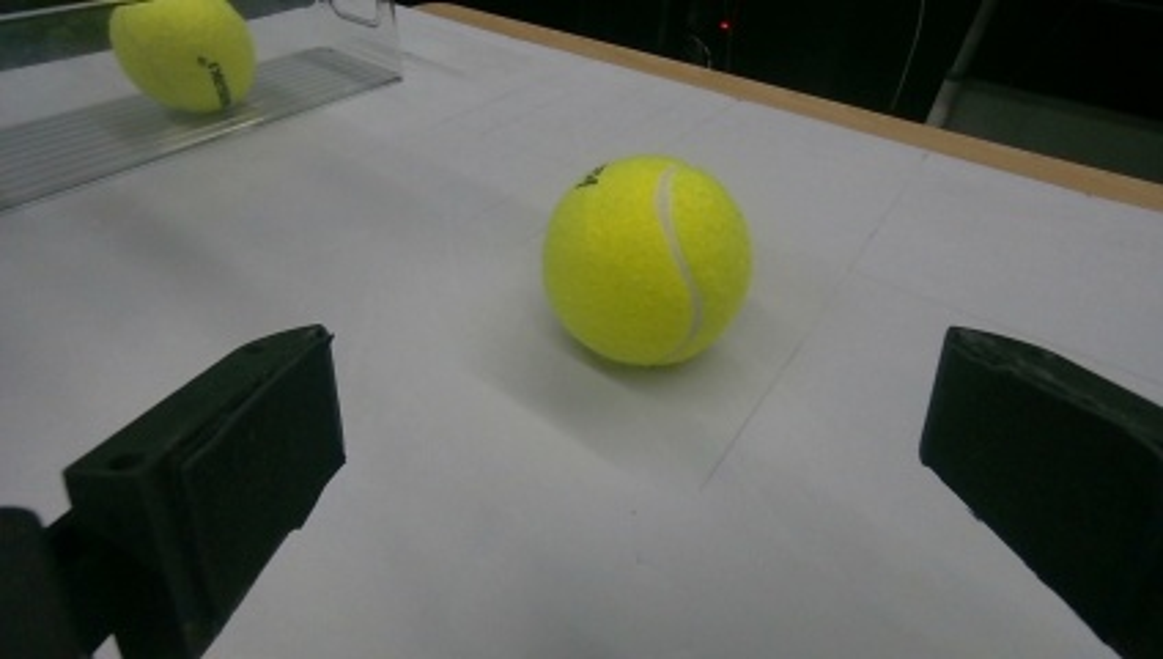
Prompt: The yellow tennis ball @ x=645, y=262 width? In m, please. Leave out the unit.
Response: 0.062

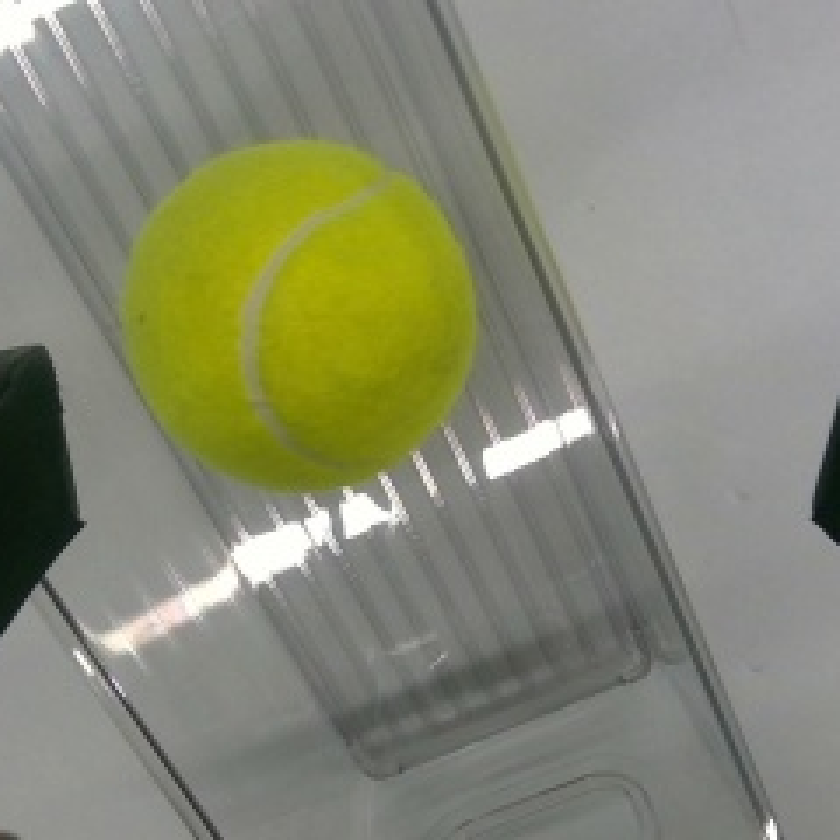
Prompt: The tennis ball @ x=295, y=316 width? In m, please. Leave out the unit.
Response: 0.060

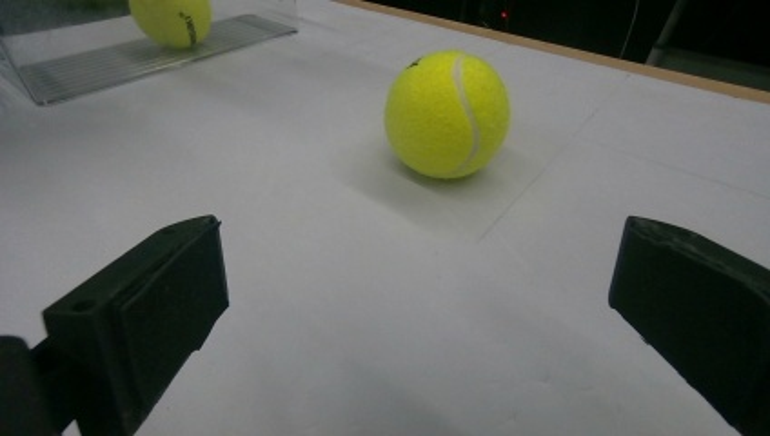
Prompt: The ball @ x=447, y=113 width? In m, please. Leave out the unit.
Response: 0.061

